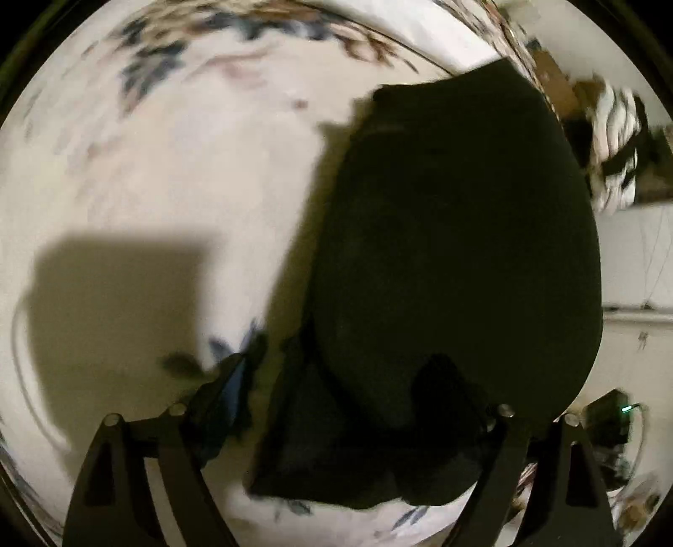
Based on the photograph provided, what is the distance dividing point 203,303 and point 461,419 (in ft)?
0.367

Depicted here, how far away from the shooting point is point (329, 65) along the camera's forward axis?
0.454ft

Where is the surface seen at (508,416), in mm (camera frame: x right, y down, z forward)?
(57, 44, 63)

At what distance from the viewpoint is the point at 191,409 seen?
0.068 m

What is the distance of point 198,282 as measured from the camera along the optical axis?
100 mm

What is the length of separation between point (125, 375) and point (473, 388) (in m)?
0.142

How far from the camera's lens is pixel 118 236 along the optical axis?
7.8 centimetres

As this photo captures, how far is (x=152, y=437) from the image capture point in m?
0.054

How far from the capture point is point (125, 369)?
78 mm

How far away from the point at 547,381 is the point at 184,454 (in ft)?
0.423

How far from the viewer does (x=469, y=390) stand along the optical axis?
0.078 metres

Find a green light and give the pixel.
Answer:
(626,409)

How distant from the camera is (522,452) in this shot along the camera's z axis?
0.046 metres

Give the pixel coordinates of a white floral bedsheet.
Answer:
(176, 160)

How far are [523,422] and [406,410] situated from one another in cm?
5.5

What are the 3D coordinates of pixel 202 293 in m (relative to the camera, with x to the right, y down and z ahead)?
(-0.059, 0.004, 0.101)
